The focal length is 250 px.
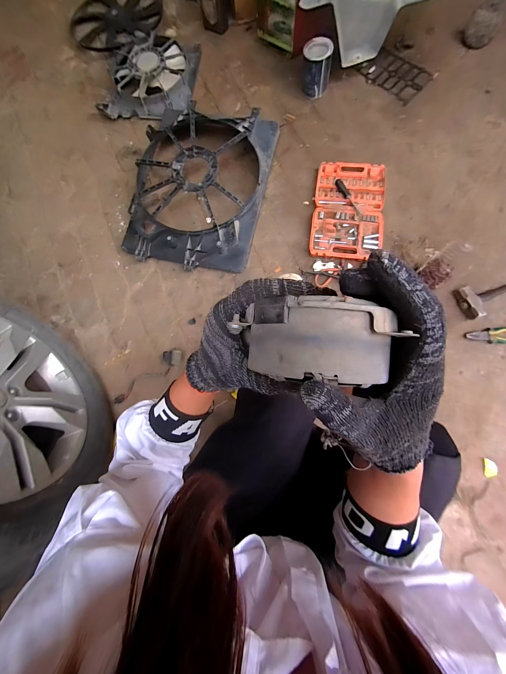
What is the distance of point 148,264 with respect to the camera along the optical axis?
3.098 ft

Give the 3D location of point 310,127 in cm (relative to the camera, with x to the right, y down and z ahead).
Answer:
(23.0, -84.3, 99.6)

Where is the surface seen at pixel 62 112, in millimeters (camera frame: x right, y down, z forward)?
(-838, -988, 1091)

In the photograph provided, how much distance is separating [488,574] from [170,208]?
1.550 m

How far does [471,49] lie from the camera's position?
999mm

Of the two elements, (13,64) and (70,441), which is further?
(13,64)

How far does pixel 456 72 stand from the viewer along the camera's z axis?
100.4cm

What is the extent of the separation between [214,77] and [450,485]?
1.575 m

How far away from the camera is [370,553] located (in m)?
0.272

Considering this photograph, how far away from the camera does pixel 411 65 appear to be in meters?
1.010

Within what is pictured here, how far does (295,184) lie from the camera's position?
967 millimetres

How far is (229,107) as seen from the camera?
1047mm

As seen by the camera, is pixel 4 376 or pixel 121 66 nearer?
pixel 4 376

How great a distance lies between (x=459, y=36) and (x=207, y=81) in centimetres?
102.9

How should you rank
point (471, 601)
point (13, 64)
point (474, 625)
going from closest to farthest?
point (474, 625) < point (471, 601) < point (13, 64)

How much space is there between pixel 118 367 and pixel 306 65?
131.1 centimetres

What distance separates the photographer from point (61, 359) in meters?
0.772

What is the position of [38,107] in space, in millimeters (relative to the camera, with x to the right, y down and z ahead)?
(-948, -1018, 1098)

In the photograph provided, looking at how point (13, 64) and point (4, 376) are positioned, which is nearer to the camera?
point (4, 376)

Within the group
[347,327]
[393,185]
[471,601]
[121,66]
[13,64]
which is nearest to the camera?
[347,327]

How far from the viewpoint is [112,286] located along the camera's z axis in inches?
37.53

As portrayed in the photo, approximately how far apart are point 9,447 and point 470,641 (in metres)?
0.731

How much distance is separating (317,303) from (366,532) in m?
0.279
